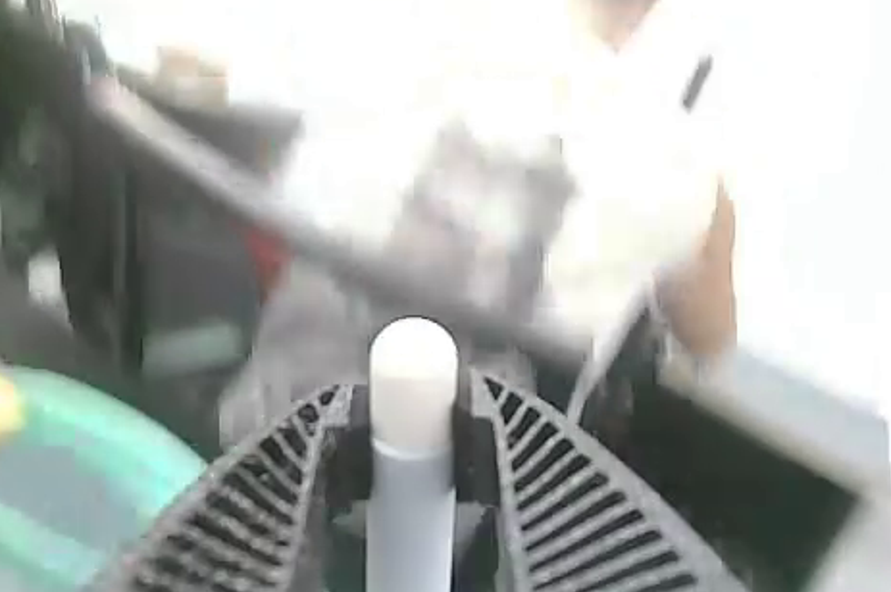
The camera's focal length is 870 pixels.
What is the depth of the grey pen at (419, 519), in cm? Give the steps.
Real size ≈ 1.4 cm
Edges: (366, 519), (454, 520)
Size in the image = √((454 - 366)² + (520 - 519)²) = 88 px
Distance from the camera = focal length · real size / size in the image = 870 · 1.4 / 88 = 13.8 cm
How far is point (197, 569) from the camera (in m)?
0.09
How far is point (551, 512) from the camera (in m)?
0.10
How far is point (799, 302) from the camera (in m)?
1.45
